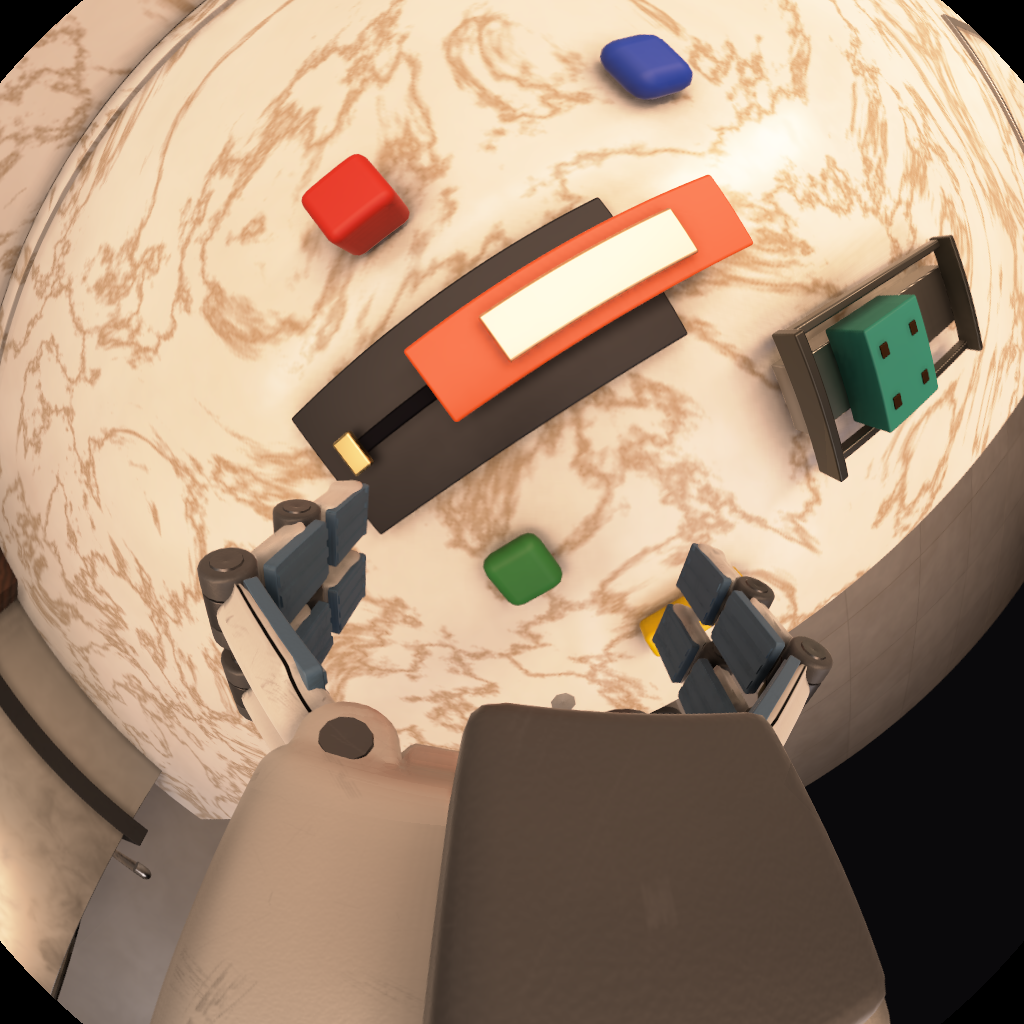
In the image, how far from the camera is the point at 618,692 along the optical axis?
1.213 feet

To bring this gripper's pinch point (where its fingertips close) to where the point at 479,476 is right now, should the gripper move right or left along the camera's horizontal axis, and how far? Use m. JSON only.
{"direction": "left", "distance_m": 0.028}

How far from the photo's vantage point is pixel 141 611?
35.4 centimetres

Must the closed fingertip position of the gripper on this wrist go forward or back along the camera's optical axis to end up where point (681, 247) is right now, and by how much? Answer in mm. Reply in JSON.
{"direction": "forward", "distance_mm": 20}

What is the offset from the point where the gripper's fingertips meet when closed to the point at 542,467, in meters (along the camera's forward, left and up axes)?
(0.137, -0.017, 0.054)

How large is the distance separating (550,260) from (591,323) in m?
0.040

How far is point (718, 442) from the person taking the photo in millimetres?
276

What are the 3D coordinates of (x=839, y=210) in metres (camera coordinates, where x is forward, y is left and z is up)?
(0.192, -0.281, 0.259)

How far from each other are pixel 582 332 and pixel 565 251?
0.149 feet

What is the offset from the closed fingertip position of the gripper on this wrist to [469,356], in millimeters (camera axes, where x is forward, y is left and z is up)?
(52, 27, 104)

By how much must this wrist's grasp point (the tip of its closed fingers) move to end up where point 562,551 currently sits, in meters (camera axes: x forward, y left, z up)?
(0.162, -0.034, -0.008)

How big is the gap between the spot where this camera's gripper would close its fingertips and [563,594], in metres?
0.186

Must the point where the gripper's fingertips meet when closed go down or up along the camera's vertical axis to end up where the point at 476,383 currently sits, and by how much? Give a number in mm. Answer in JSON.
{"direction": "up", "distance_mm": 90}

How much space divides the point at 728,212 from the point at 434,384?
200 mm

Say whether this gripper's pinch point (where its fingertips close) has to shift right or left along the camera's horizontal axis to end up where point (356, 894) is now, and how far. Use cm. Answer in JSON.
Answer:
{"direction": "left", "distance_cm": 2.0}

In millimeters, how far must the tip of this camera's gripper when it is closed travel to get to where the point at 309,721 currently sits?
107

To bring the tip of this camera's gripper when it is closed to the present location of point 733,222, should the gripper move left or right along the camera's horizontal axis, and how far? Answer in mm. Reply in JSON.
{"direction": "right", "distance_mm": 123}

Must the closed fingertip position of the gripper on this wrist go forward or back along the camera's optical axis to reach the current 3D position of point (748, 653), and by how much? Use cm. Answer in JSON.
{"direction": "back", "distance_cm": 5.3}

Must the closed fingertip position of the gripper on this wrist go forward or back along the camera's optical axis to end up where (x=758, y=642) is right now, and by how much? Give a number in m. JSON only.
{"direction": "back", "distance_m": 0.056}

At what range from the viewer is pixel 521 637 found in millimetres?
342
